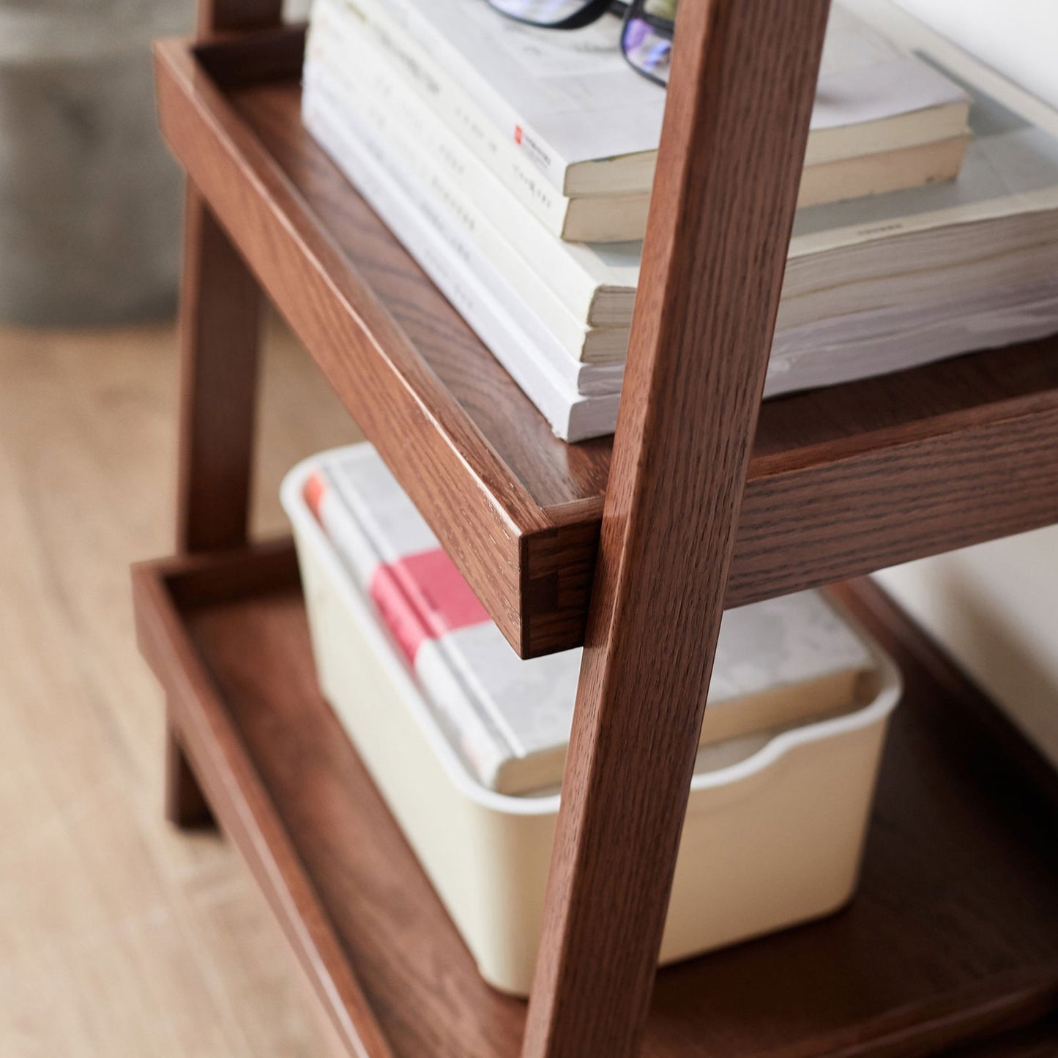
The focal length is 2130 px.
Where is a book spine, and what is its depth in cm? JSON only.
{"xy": [439, 261], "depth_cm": 86.9}
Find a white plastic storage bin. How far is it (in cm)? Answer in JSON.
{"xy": [507, 843], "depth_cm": 93.5}
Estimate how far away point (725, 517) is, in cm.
72.4
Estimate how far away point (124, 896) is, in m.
1.240
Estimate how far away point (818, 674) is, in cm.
96.6
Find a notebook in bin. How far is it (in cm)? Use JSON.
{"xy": [543, 690], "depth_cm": 95.7}
